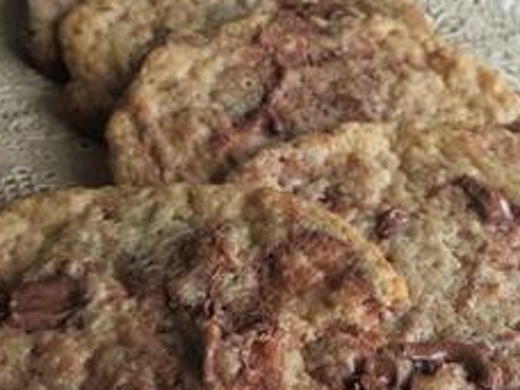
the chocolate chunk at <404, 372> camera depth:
29.4 cm
